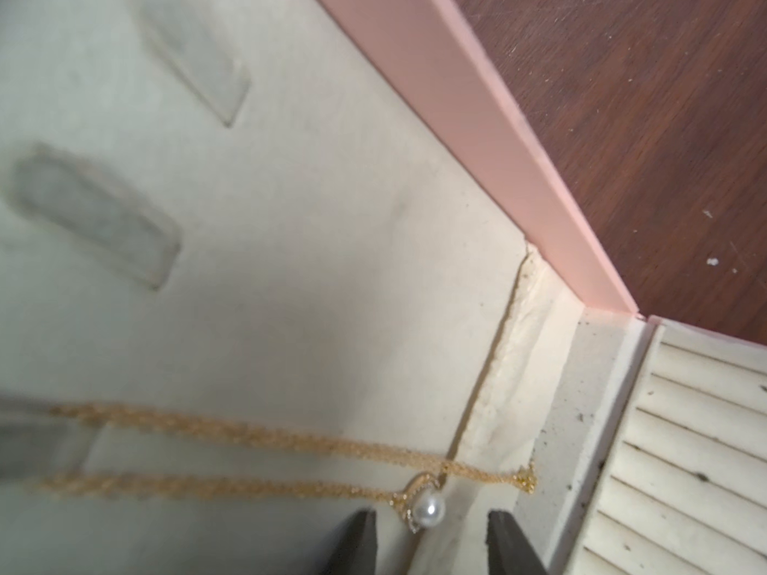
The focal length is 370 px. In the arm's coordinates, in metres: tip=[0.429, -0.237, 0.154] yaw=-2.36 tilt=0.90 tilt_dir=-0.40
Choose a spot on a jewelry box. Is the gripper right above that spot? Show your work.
Jewelry box: at (467, 97)
Going straight down, the gripper lands at: (436, 505)
Error right in the picture ≈ 0.031 m
Error up in the picture ≈ 0.074 m
Picture right, in the arm's axes = (cos(yaw), sin(yaw)) = (cos(-2.36), sin(-2.36)) = (-0.710, -0.704)
Picture up, in the arm's axes = (-sin(yaw), cos(yaw)) = (0.704, -0.710)
Move = error right × picture right + error up × picture up = 0.031 × (-0.710, -0.704) + 0.074 × (0.704, -0.710) = (0.030, -0.074) m
Goal = tip + move = (0.429, -0.237) + (0.030, -0.074) = (0.459, -0.311) m
Distance to move = √(0.030² + (-0.074)²) = 0.080 m
Lined up (within 0.02 m)? 0.080 ≥ 0.02, so no
